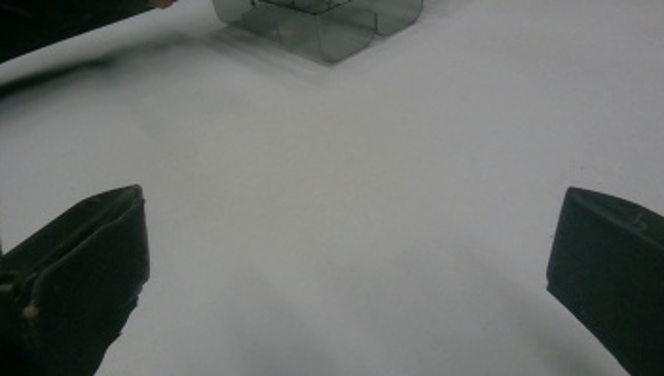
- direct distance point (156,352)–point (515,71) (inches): 10.9
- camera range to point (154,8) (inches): 20.1
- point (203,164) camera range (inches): 10.1
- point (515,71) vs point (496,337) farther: point (515,71)
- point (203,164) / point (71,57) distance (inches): 11.5
